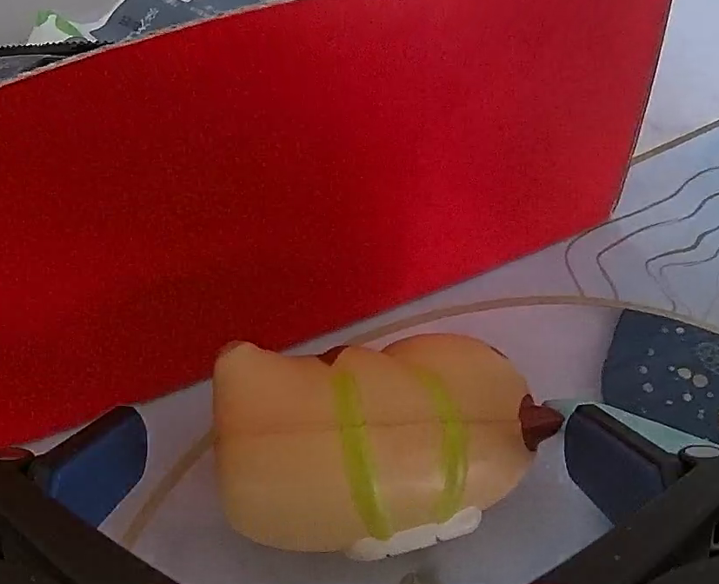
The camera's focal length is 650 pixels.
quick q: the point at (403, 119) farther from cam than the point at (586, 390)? no
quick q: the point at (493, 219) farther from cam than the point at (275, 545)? yes
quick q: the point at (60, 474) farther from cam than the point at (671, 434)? no
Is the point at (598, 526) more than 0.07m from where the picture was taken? yes
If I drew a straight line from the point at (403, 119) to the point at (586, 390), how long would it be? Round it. 0.10m
